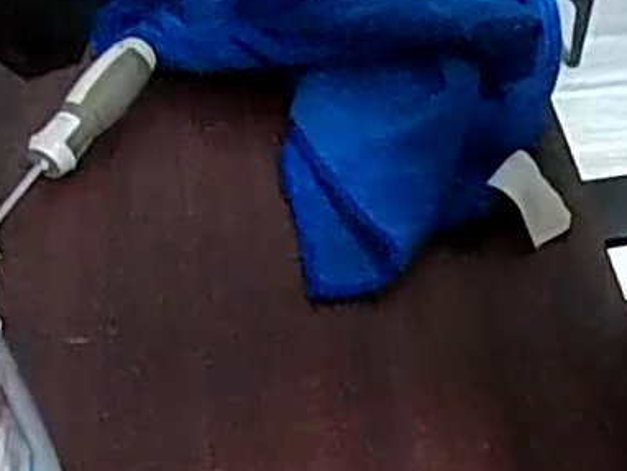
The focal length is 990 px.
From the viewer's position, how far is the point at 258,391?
16.12 inches

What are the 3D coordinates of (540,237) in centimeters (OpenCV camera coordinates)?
(10.1, 0.1, 44.9)

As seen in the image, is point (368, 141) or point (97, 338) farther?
point (368, 141)

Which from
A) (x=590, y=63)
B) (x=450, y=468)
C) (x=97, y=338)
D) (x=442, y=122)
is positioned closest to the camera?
(x=450, y=468)

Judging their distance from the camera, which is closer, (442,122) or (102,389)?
(102,389)

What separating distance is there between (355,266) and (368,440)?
0.08m

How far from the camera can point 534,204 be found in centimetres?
45.3

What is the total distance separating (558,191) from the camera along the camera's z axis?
461 mm

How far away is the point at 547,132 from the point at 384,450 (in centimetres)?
18.2

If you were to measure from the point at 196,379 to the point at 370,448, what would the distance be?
0.259 ft

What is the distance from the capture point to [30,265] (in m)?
0.44

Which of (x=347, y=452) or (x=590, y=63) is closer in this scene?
(x=347, y=452)

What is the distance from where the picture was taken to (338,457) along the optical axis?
1.268ft

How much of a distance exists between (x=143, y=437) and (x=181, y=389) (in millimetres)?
28

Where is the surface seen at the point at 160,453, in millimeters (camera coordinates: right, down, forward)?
(-60, 85, 385)

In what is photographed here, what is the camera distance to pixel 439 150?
0.46 metres

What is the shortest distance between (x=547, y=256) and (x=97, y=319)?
20.1 cm

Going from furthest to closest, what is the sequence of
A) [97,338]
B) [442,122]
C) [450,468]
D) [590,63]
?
[590,63], [442,122], [97,338], [450,468]

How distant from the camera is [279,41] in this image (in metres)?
0.50

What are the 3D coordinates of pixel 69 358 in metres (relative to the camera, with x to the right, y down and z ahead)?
(-0.102, 0.052, 0.413)

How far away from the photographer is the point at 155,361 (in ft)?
1.37

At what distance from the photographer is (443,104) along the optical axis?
470 mm

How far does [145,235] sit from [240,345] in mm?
75
